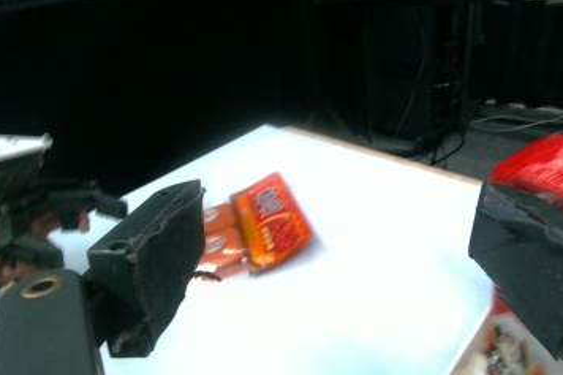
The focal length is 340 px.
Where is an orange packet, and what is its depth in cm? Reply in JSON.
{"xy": [277, 230], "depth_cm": 45.2}
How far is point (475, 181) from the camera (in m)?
0.51
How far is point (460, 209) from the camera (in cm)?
44.5
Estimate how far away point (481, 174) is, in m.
1.53
